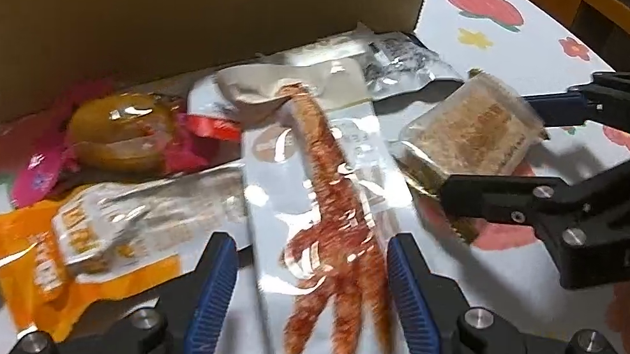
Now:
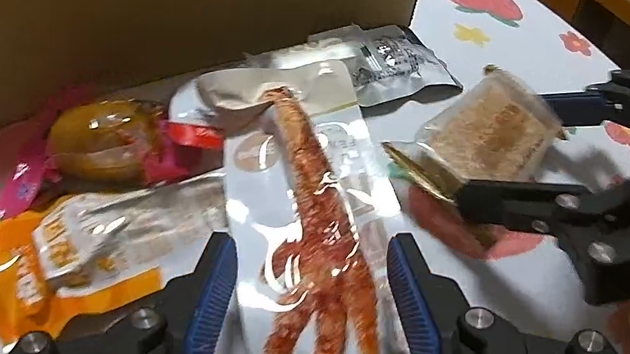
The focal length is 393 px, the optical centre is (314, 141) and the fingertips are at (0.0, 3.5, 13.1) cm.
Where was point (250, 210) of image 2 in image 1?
[270, 198]
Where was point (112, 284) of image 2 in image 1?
[131, 270]
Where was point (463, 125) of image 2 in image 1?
[447, 125]
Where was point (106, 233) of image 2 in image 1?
[127, 220]
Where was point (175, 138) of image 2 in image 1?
[193, 130]
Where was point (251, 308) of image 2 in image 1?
[271, 293]
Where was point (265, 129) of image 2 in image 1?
[283, 122]
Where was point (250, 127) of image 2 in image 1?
[268, 120]
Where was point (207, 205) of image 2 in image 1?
[227, 194]
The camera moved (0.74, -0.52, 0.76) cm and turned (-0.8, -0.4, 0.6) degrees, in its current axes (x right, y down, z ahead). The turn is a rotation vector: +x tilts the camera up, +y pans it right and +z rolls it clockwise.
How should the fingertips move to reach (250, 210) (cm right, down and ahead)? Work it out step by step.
Same point in image 1: (270, 198)
Lens distortion: small
With the camera's turn undone = (270, 198) rotated by (0.8, 0.4, -0.6) degrees = (273, 193)
Parallax in x = 273 - 250 = 23 px
Pixels from centre = 273 - 314 = -41 px
Depth = (focal length · move right - pixels from centre · move ahead) / parallax = (393 · 0.74 - (-41) · 0.76) / 23 = (290.82 - (-31.16)) / 23 = 321.98 / 23 = 14.0 cm
Right of the camera = (x - centre x) · depth / focal length = (250 - 314) · 14.0 / 393 = -2.3 cm
Down from the camera = (y - centre y) · depth / focal length = (210 - 141) · 14.0 / 393 = 2.5 cm
Offset = (right, down, depth) - fingertips = (-2.3, 2.5, 14.0) - (0.0, 3.5, 13.1) = (-2.3, -1.0, 0.9) cm
Is that point where the fingertips would close? maybe
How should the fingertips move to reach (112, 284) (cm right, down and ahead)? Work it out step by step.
Same point in image 1: (131, 270)
Lens distortion: too large to triangulate
Depth by eye ≈ 12.6 cm
Right of the camera ≈ -7.5 cm
Down from the camera ≈ 5.4 cm
Offset = (right, down, depth) - fingertips = (-7.5, 5.4, 12.6) - (0.0, 3.5, 13.1) = (-7.5, 1.9, -0.5) cm
Is that point where the fingertips would close? no
